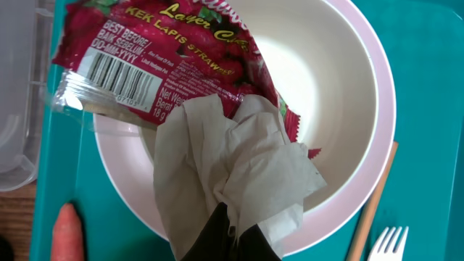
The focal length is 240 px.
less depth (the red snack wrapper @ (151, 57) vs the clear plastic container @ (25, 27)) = the red snack wrapper
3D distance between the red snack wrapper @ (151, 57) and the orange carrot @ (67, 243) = 132 mm
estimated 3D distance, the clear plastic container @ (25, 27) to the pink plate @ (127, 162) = 114 mm
